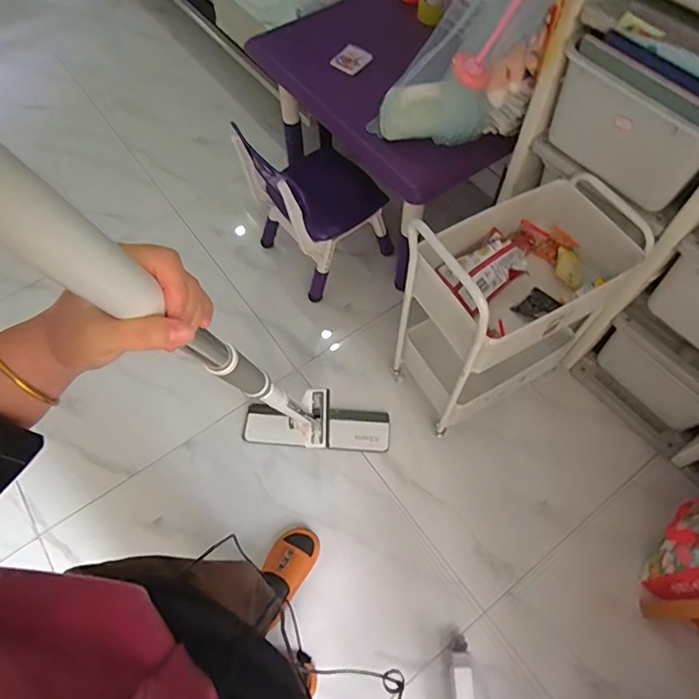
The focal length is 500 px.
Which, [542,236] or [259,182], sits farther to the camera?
[259,182]

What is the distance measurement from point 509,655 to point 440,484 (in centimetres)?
40.2

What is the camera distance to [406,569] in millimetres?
1259

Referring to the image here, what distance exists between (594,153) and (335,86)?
924 mm

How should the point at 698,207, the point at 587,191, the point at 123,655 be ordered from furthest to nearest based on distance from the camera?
1. the point at 587,191
2. the point at 698,207
3. the point at 123,655

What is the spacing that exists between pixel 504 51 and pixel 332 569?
1217 millimetres

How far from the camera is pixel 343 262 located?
63.26 inches

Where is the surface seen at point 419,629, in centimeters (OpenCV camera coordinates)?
(16.4, 65.8, 118.7)

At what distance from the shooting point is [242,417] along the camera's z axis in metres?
1.41

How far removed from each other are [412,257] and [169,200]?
48.57 inches

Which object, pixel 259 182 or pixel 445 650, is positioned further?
pixel 259 182

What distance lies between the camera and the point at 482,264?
106.5 cm

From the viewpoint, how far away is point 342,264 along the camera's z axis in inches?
63.31

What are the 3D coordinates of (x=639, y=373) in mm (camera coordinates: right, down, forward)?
(772, 63, 1349)

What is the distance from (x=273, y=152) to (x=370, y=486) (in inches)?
49.31

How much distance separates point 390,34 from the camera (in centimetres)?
150.8

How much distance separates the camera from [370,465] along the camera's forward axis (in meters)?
1.36

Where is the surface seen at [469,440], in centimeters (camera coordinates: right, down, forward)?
(33.0, 24.9, 138.6)

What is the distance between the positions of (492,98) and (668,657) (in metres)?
1.28

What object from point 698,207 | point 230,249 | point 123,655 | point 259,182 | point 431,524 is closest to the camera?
point 123,655

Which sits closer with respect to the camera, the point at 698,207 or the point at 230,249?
the point at 698,207

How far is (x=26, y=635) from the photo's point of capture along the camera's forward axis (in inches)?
11.18

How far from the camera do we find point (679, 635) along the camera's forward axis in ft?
3.77
